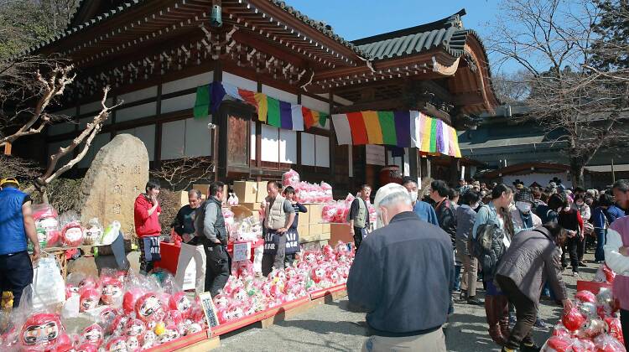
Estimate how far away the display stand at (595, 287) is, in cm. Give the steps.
Opposite edges: (576, 283), (610, 286)
True size ≈ 37.2 cm
Apparent size = √((610 - 576)² + (286 - 283)²) = 34 px
Focal length ≈ 380 px
Distance = focal length × true size / apparent size = 380 × 37.2 / 34 = 415.8 cm
